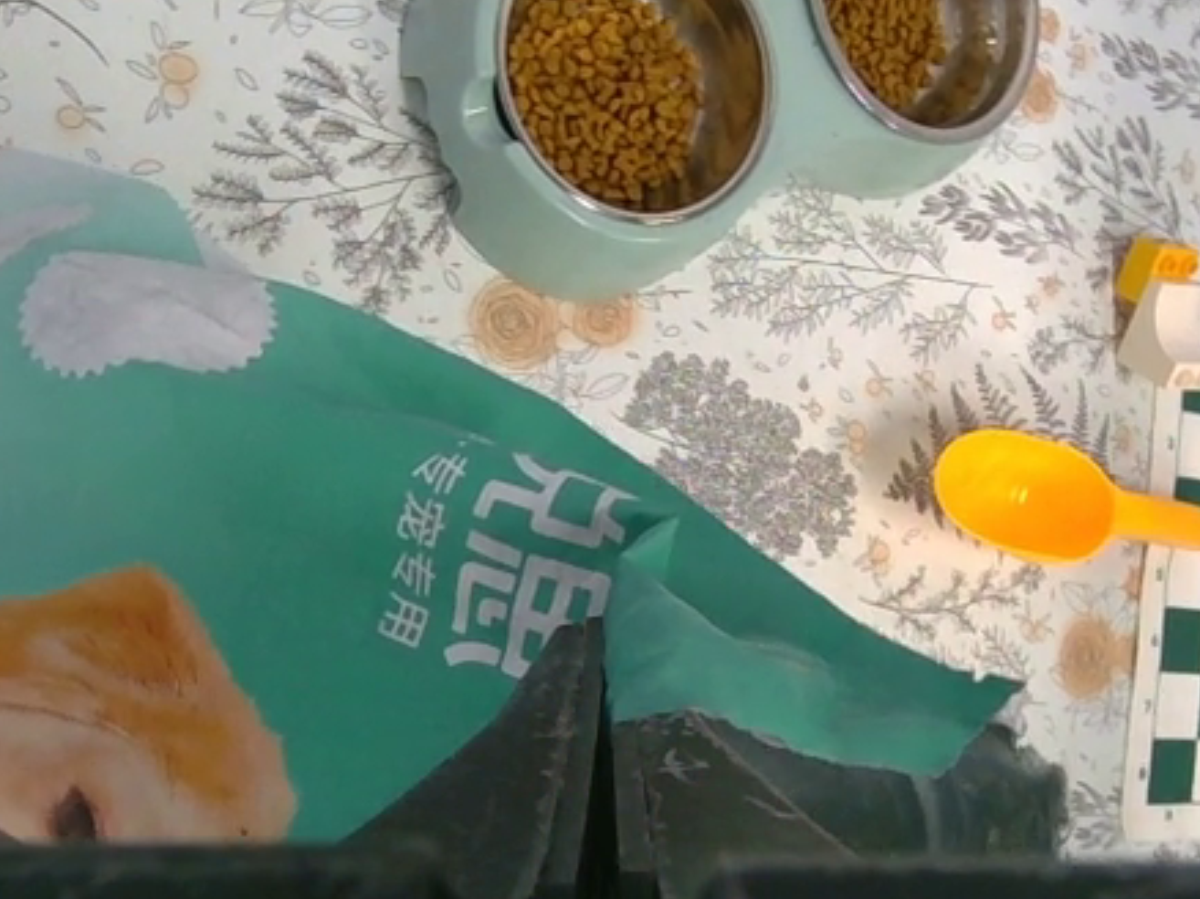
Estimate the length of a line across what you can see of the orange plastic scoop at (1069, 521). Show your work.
Physical span ≈ 5.3 cm
Opposite edges: (1052, 561), (1095, 463)
Span in the image = √((1095 − 1052)² + (561 − 463)²) = 107 px
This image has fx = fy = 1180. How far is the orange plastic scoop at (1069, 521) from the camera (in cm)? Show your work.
Depth = focal length × physical span / span in the image = 1180 × 5.3 / 107 = 58.4 cm
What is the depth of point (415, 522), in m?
0.180
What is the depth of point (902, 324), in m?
0.578
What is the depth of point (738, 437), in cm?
53.7
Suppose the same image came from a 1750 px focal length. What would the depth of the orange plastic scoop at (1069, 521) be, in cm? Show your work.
Depth = focal length × physical span / span in the image = 1750 × 5.3 / 107 = 86.7 cm
